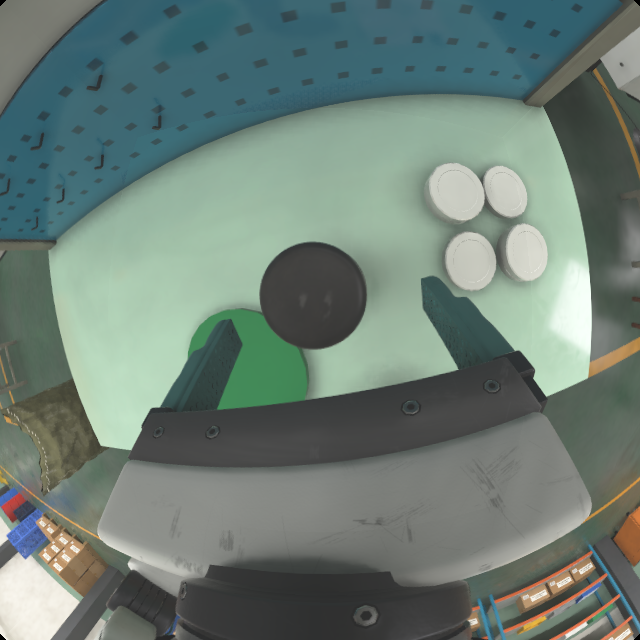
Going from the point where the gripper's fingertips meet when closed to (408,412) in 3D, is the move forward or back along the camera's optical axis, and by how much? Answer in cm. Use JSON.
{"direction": "back", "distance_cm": 9.7}

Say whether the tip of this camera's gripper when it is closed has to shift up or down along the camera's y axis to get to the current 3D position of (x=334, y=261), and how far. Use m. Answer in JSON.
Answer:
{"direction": "up", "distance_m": 0.022}

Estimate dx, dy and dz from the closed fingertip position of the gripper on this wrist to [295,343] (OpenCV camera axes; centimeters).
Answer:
(-1.5, 1.5, -2.6)

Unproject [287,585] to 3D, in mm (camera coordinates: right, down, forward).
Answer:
(-5, 39, 26)

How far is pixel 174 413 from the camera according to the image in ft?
0.238

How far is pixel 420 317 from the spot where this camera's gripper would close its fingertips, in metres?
0.198

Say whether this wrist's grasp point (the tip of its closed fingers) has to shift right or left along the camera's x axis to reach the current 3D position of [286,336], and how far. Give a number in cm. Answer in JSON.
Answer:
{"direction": "left", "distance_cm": 1.9}

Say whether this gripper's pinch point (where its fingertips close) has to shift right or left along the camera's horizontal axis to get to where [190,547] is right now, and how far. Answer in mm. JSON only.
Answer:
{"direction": "left", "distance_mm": 29}

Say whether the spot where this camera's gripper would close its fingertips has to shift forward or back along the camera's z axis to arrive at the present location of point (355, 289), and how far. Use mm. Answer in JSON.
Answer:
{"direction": "back", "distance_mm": 34}

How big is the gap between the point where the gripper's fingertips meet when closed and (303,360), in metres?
0.181

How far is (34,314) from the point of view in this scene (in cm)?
140.9

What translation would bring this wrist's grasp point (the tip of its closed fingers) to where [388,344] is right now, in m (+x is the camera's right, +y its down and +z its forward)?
(0.080, 0.034, 0.168)

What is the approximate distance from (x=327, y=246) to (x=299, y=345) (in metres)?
0.048

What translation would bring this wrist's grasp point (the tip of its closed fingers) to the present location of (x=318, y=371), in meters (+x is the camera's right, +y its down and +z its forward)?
(-0.005, 0.069, 0.184)

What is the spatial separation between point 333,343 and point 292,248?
0.157 feet

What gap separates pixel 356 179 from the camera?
29.2 centimetres

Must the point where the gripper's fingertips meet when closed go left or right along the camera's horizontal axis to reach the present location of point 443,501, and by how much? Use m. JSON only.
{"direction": "right", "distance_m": 0.018}

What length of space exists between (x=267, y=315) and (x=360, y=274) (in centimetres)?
4.7

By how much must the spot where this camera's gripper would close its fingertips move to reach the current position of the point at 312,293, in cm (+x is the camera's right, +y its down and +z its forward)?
(-0.7, -0.8, -3.2)

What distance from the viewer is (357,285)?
11.9cm
